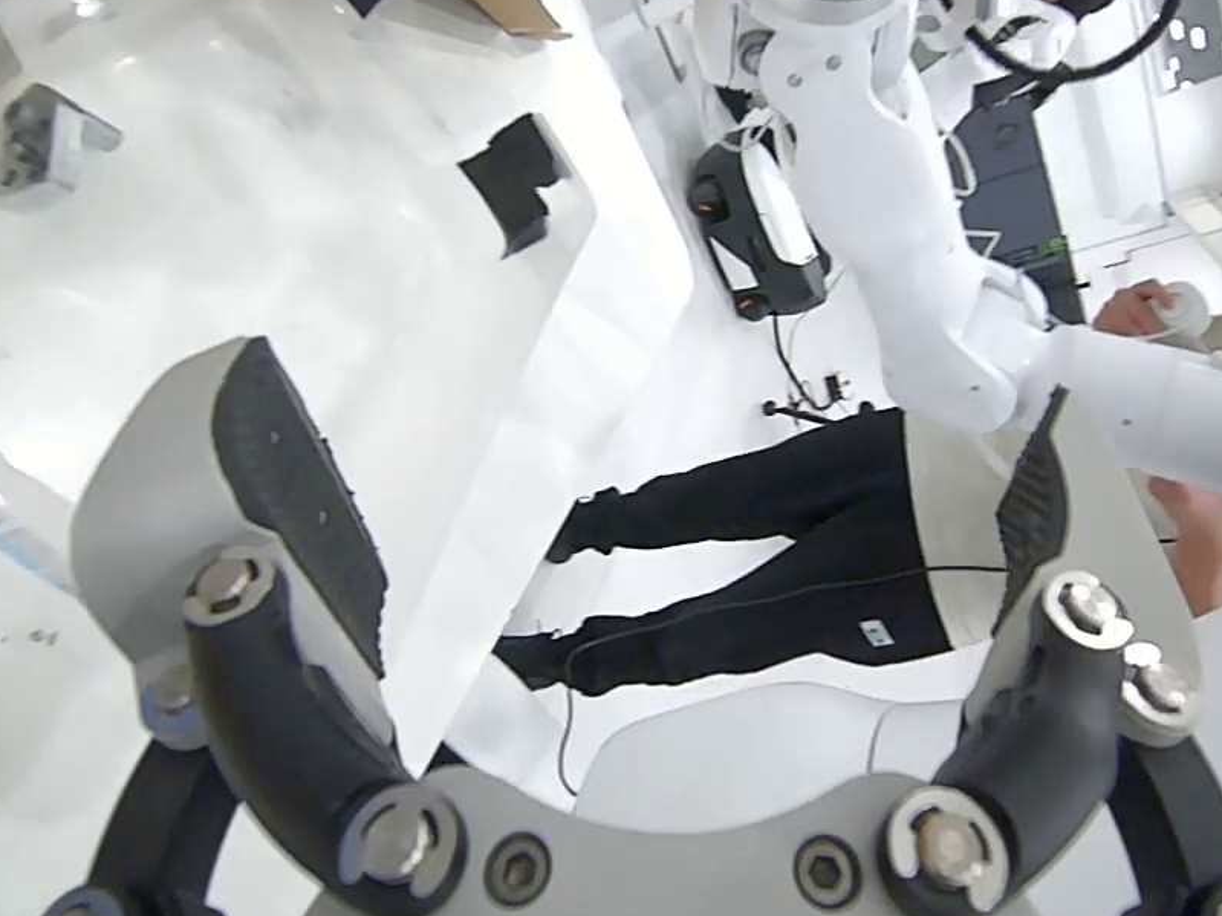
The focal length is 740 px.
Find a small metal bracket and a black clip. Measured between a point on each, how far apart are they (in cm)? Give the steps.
Small metal bracket: pixel (49, 142), depth ≈ 23.7 cm
Black clip: pixel (508, 182), depth ≈ 40.7 cm
Offset in the image plane ≈ 12.3 cm
Depth offset = 40.7 - 23.7 = 17.0 cm
Distance = √(offset in the image plane² + depth offset²) = √(12.3² + 17.0²) = 21.0 cm
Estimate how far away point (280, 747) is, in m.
0.064
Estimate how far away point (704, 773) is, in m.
0.418
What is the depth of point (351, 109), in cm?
40.4
